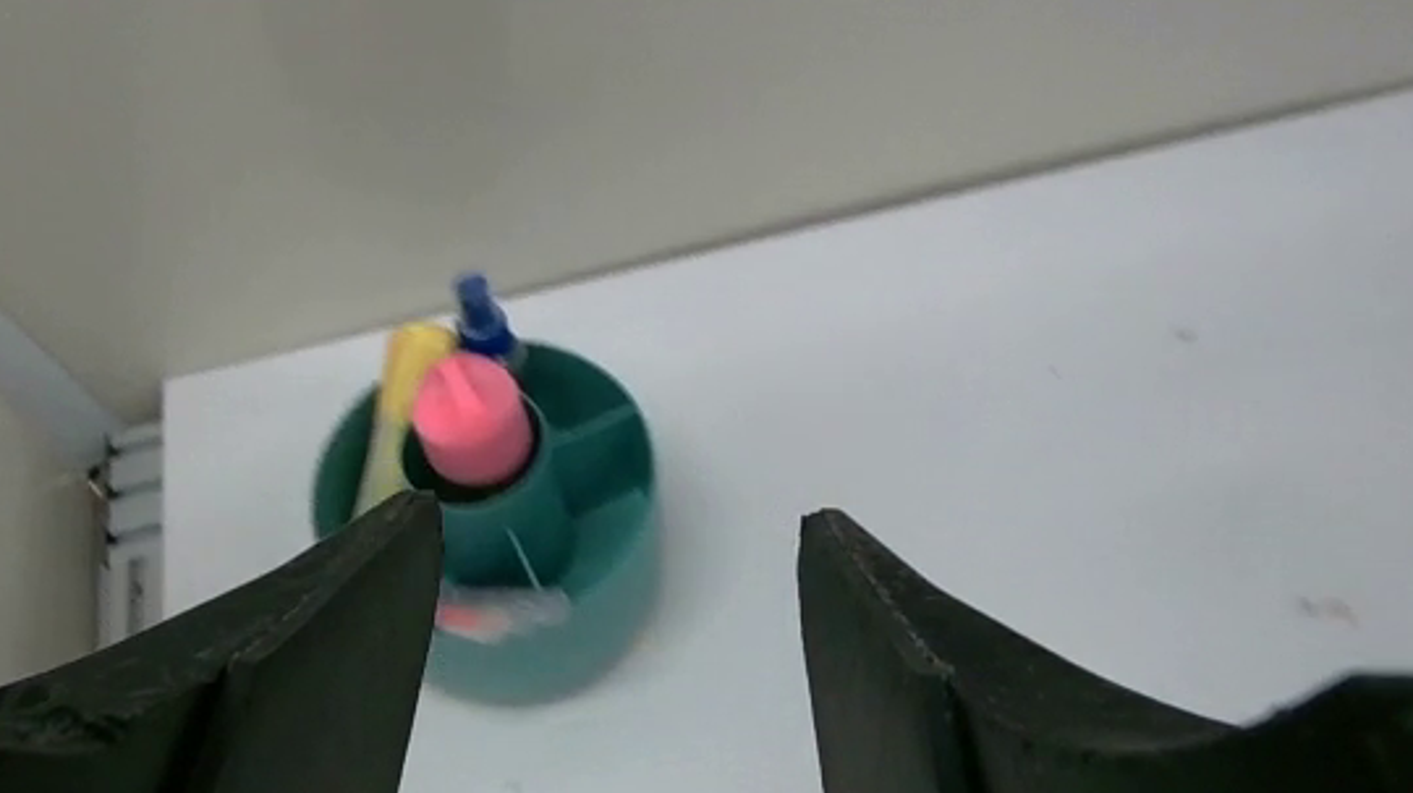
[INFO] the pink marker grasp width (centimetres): 4.0
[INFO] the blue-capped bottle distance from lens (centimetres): 42.7
